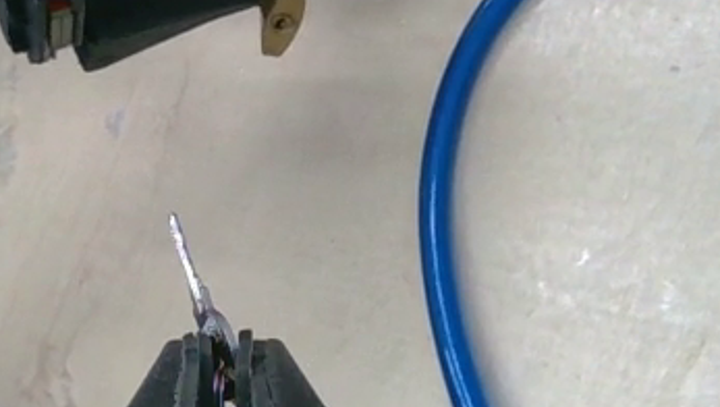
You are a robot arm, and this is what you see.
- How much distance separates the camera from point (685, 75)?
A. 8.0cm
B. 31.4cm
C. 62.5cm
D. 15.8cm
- B
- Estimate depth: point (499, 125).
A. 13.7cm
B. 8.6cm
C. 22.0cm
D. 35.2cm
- D
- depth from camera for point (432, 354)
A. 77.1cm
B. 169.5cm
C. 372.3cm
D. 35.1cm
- D
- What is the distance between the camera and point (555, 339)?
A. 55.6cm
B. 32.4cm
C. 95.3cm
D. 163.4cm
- B
